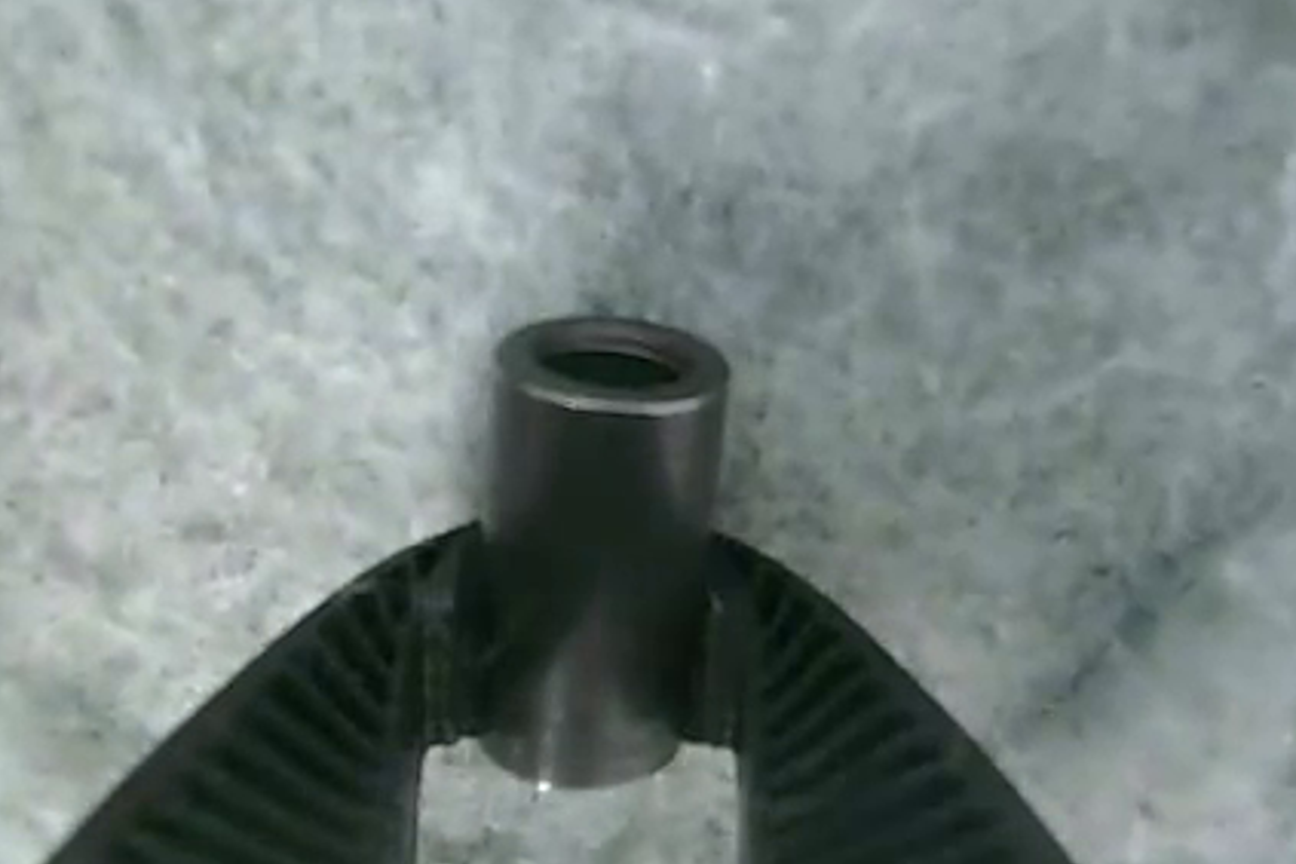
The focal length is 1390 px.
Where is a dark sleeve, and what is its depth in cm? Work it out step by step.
Position in the image: (605, 458)
Endpoints: (597, 786), (606, 317)
Apparent size = √((606 − 597)² + (786 − 317)²) = 469 px
Real size ≈ 3.7 cm
Distance from the camera = focal length × real size ÷ apparent size = 1390 × 3.7 ÷ 469 = 11.0 cm
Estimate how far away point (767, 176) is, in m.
0.11
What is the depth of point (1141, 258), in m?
0.11
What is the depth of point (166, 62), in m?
0.11
